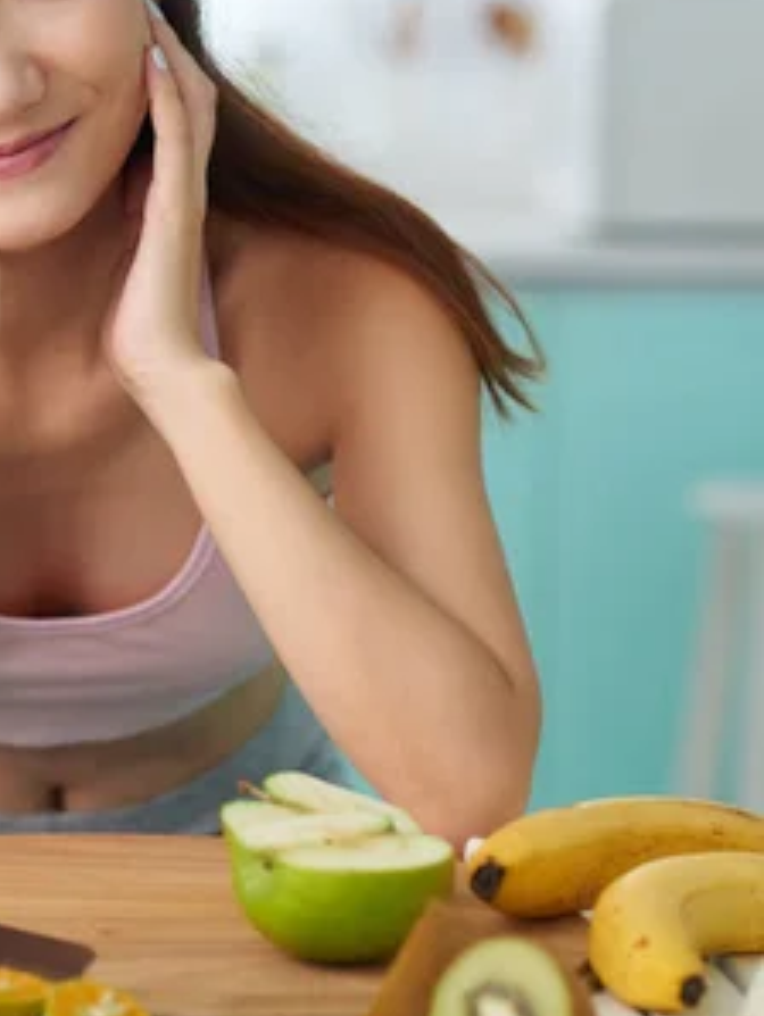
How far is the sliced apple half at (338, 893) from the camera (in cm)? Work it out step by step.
Endpoints: (226, 845), (452, 887)
True span ≈ 7.4 cm
Span in the image = √((452 - 226)² + (887 - 845)²) = 230 px
Focal length ≈ 4730 px
Distance from the camera = focal length · true span / span in the image = 4730 · 7.4 / 230 = 152.2 cm
